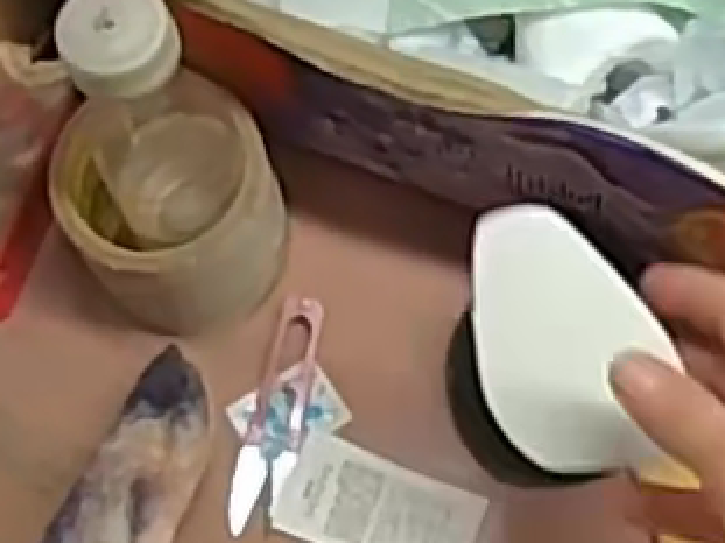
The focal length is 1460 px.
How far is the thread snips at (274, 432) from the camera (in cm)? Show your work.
Endpoints: (307, 298), (240, 536)
Physical span ≈ 10.7 cm
Apparent span = √((307 − 240)² + (536 − 298)²) = 247 px
Depth = focal length × physical span / apparent span = 1460 × 10.7 / 247 = 63.2 cm
